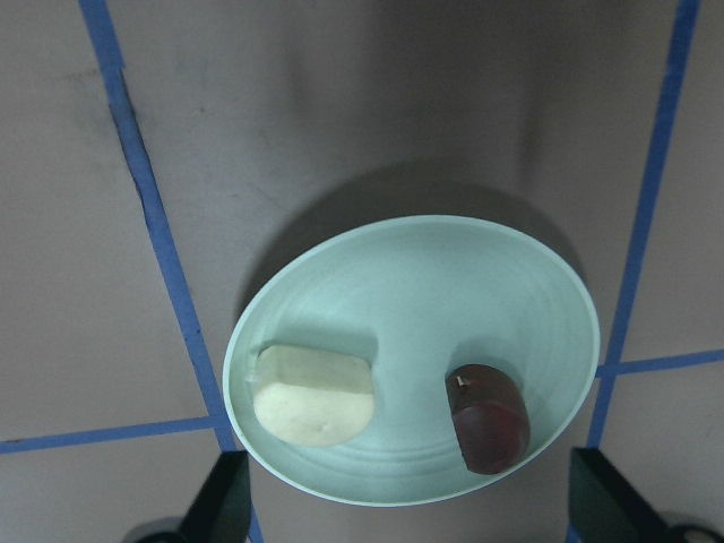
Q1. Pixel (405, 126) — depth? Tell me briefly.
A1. Along the camera's viewing axis, pixel (405, 126) is 23.3 centimetres out.

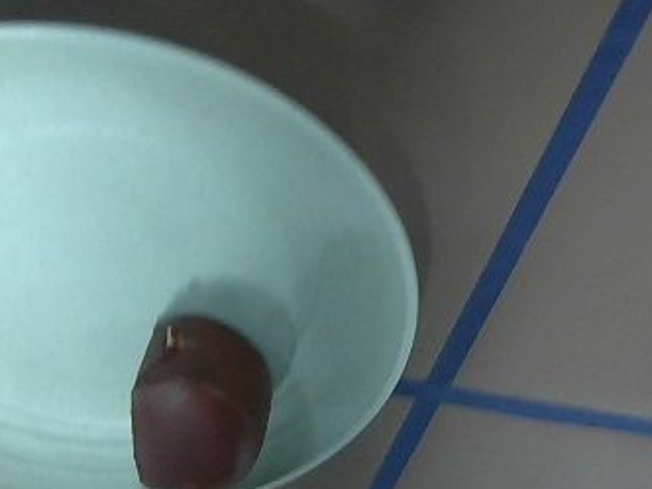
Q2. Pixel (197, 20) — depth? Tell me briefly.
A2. Along the camera's viewing axis, pixel (197, 20) is 24.6 centimetres out.

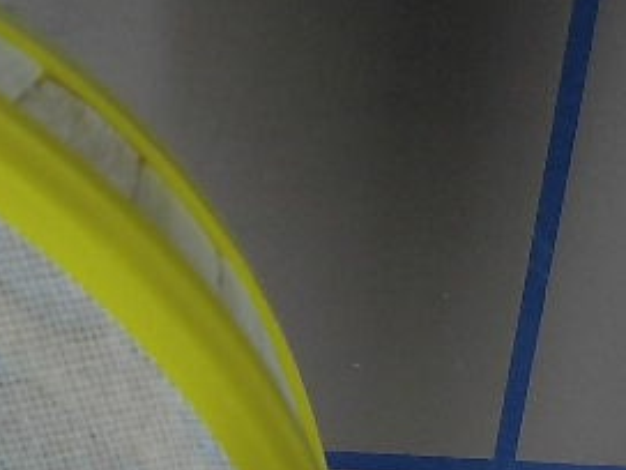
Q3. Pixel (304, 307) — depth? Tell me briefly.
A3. Along the camera's viewing axis, pixel (304, 307) is 46.4 centimetres out.

